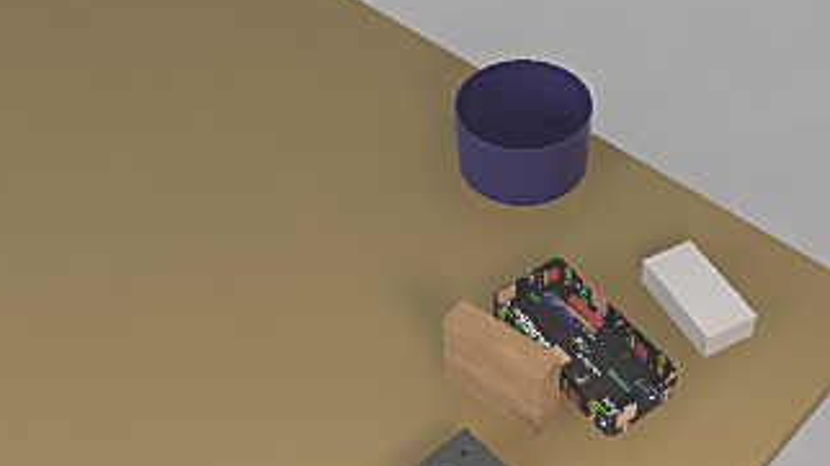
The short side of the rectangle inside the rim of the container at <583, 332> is 69 millimetres.
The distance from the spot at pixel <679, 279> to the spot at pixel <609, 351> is 85 millimetres.
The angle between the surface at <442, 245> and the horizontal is 0 degrees.
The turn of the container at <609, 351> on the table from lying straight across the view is 56 degrees.
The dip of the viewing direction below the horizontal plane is 47 degrees.
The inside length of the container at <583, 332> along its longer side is 149 millimetres.
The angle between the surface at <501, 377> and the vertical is 0 degrees.
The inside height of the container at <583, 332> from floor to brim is 27 millimetres.
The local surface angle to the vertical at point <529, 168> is 1 degree.
